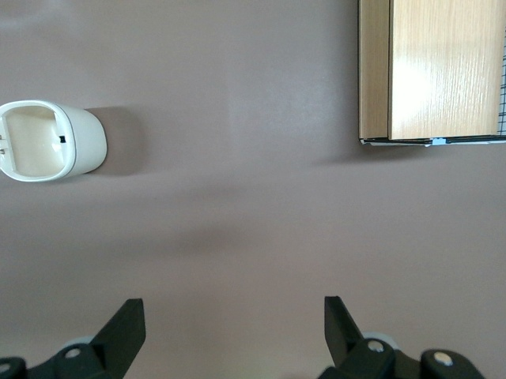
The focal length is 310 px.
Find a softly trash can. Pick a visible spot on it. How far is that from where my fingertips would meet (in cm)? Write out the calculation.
Where the fingertips would meet: pixel (237, 294), depth ≈ 15.5 cm
Softly trash can: pixel (51, 141), depth ≈ 59.5 cm
Forward = object depth - fingertip depth = 59.5 - 15.5 = 44.0 cm
Right of the fingertips ≈ -39.4 cm
Down from the fingertips ≈ -14.9 cm
Straight-line distance = sqrt(forward^2 + right^2 + down^2) = sqrt(44.0^2 + (-39.4)^2 + (-14.9)^2) = 60.9 cm
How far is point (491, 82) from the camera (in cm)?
44.1
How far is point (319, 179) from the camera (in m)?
0.621
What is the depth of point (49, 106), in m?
0.472
